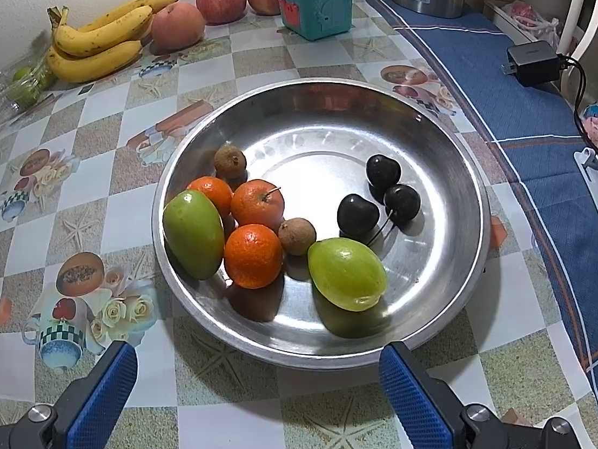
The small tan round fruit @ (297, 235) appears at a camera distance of 20.5 centimeters.
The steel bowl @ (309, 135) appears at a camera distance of 26.6 centimeters.
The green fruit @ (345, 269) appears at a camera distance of 17.8 centimeters.
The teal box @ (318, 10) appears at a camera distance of 29.6 centimeters.
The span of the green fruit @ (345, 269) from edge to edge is 5.0 centimeters.
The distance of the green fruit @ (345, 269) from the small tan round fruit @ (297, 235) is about 4.1 centimeters.
